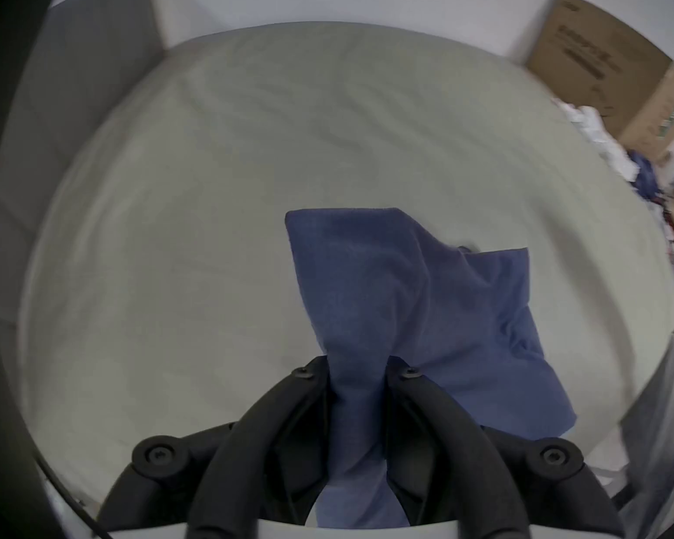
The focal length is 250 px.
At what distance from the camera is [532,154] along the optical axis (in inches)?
12.29

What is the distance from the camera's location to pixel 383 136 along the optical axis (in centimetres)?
28.8

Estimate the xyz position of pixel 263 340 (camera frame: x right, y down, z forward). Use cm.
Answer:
(-6.0, 5.8, 18.9)

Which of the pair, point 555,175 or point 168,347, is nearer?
point 168,347

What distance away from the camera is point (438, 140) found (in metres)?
0.29

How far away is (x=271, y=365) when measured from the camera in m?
0.18

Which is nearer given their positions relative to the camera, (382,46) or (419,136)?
(419,136)

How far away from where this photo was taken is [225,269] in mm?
211

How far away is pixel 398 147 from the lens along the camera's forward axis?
28.2cm

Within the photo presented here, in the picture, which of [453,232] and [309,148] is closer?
[453,232]

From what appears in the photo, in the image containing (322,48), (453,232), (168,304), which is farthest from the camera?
(322,48)

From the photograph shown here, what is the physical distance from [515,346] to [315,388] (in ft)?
0.66

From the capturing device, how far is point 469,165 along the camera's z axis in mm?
279

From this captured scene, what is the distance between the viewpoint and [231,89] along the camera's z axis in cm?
33.2

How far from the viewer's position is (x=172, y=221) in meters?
0.23

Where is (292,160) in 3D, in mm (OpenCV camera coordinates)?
(-53, -124, 263)

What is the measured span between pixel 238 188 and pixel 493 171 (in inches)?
12.95

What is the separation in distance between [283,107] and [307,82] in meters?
0.10

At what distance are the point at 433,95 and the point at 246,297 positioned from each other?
17.59 inches

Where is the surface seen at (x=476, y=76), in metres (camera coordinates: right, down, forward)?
(0.356, -0.503, 0.439)

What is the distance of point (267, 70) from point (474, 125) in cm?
39.9

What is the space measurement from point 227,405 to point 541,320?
1.011 feet

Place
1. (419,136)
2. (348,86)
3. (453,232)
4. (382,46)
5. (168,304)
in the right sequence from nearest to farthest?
1. (168,304)
2. (453,232)
3. (419,136)
4. (348,86)
5. (382,46)
